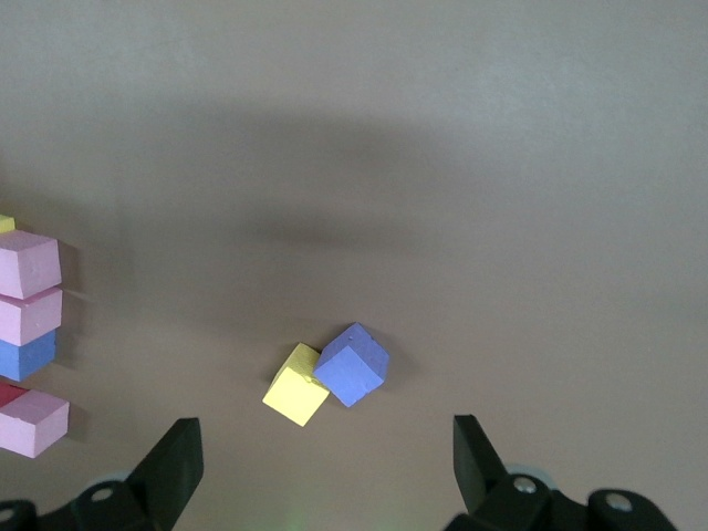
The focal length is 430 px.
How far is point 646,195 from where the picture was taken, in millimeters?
roughly 418 mm
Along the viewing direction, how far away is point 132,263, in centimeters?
roughly 54.7 cm
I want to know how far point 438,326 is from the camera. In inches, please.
roughly 19.8 in
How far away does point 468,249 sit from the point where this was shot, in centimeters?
roughly 46.7 cm
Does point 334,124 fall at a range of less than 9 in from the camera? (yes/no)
no
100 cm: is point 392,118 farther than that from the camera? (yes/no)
no
